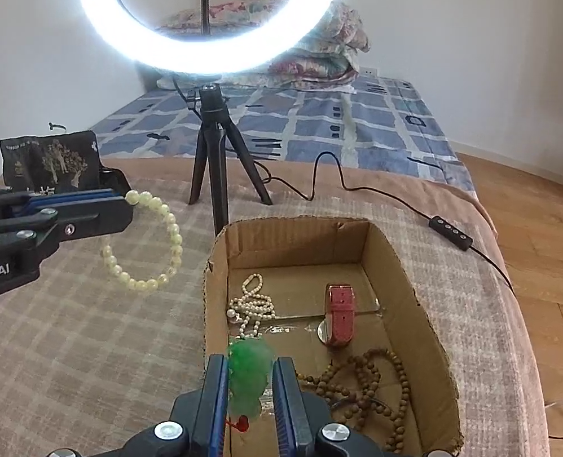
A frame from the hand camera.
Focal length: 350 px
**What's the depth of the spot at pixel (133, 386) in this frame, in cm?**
26.6 cm or so.

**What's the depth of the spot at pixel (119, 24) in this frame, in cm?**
28.6 cm or so.

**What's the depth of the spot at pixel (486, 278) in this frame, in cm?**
38.7 cm or so.

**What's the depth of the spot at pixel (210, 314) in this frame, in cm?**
27.1 cm or so.

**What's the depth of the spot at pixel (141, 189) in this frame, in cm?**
53.7 cm or so.

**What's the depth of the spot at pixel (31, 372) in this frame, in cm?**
26.2 cm or so.

